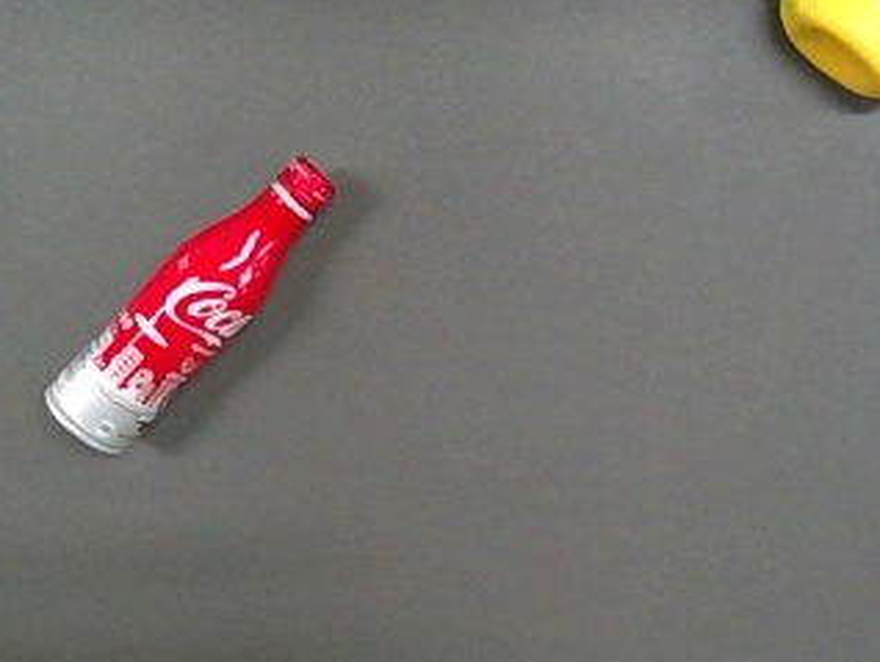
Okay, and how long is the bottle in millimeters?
193 mm
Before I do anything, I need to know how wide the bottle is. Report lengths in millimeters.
51 mm
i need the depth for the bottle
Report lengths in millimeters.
537 mm
